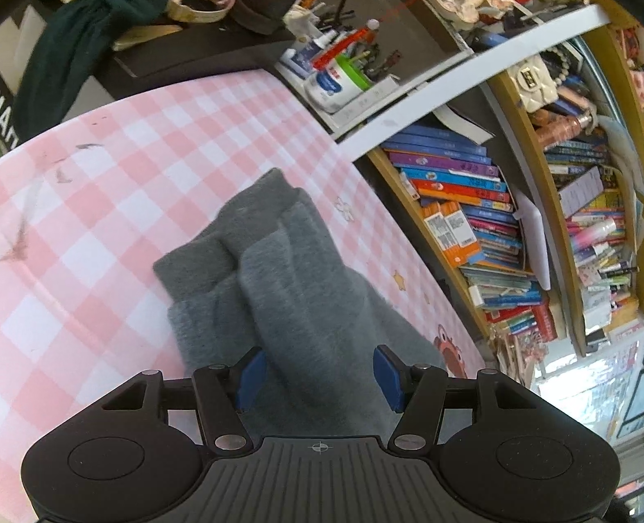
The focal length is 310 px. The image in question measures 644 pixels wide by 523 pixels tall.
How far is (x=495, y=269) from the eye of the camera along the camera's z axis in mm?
683

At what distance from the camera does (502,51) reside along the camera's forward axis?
0.336 meters

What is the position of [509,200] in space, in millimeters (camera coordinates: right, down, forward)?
(415, -142, 579)

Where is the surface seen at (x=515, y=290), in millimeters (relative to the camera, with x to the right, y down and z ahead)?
(528, 73, 713)

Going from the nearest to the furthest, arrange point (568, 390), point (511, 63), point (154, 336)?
1. point (154, 336)
2. point (511, 63)
3. point (568, 390)

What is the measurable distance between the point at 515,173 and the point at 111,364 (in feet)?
2.571

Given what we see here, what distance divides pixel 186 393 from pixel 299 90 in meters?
0.570

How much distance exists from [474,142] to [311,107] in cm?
31.6

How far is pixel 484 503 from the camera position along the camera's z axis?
35 mm

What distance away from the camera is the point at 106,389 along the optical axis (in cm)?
11.3

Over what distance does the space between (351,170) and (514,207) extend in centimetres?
39.1

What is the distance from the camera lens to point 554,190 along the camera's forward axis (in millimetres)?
462

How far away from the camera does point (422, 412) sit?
7.0cm

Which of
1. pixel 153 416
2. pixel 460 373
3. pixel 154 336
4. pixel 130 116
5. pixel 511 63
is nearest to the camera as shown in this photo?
pixel 153 416

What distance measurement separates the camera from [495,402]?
0.223 feet

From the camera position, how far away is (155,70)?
0.214 meters

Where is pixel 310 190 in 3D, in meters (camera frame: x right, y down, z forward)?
(-0.014, -0.086, 0.362)

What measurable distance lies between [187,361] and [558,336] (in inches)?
42.32

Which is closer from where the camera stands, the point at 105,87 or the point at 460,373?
the point at 105,87

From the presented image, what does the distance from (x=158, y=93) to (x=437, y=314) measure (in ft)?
1.816

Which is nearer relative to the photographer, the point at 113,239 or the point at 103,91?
the point at 113,239

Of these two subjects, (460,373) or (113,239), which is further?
(460,373)

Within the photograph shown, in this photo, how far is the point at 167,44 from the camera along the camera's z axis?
0.228 meters
